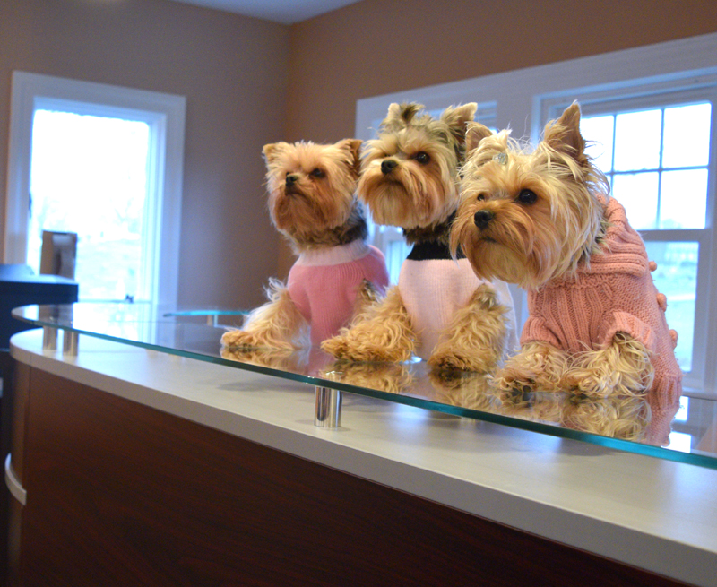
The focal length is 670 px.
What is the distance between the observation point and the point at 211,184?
4.80 m

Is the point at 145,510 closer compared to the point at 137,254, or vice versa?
the point at 145,510

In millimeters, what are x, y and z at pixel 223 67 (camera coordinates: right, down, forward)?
(-948, -1587, 4727)

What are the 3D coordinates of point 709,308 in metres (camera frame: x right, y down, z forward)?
(1.56, 0.07, 2.98)

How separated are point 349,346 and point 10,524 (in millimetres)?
1155

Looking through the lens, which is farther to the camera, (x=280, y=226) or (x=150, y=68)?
(x=150, y=68)

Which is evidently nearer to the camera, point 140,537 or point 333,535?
point 333,535

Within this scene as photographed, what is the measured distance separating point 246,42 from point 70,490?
408cm

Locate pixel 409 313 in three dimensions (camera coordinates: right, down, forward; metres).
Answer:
(0.09, 0.03, 1.16)

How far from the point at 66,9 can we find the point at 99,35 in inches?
9.0

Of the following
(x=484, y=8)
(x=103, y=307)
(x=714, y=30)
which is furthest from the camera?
(x=484, y=8)

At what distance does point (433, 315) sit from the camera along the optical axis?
45.0 inches

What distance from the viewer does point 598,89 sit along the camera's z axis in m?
3.31

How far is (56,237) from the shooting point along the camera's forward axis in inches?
145

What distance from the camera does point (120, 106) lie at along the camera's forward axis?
4371 millimetres

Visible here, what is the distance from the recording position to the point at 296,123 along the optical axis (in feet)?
16.4

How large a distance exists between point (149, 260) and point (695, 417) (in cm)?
438

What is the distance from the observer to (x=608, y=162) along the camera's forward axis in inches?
134

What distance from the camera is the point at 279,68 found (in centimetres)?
499

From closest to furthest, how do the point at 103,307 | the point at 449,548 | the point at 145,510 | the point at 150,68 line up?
the point at 449,548
the point at 145,510
the point at 103,307
the point at 150,68

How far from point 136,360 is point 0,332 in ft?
3.31

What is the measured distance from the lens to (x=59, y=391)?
1.41 m

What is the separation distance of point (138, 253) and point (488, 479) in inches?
171
